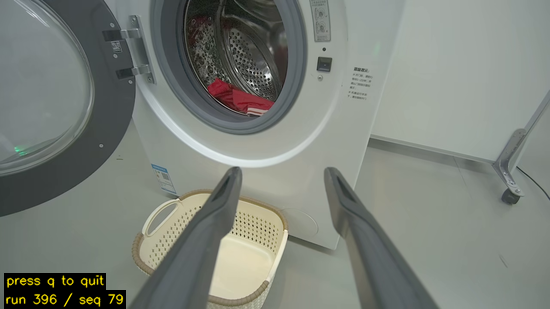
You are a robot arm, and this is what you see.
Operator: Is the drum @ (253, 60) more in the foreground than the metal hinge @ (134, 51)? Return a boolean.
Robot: false
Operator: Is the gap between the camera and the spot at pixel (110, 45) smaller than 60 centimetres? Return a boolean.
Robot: true
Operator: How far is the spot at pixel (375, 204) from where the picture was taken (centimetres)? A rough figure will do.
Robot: 71
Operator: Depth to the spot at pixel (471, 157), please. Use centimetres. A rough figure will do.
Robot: 83
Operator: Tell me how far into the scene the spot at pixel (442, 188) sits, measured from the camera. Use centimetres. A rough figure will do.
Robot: 78
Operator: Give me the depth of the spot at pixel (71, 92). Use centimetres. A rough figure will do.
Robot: 34
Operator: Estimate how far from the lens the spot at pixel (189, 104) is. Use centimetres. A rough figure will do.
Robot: 48
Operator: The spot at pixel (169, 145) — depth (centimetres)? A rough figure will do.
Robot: 54
